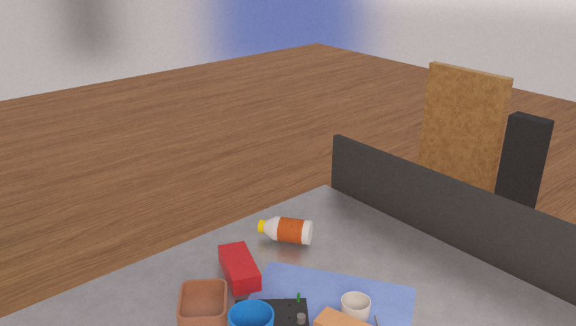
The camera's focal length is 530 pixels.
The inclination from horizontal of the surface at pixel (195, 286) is 90 deg.
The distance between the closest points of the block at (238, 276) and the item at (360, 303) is 164 mm.
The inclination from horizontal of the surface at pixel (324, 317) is 0 deg.
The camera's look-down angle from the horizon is 24 deg.
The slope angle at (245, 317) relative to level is 85 deg.
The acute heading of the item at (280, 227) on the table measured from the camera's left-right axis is 14 deg.
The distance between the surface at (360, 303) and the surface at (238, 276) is 239 mm.
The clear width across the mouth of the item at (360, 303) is 51 mm.
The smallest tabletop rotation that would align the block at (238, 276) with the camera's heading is 20 deg.
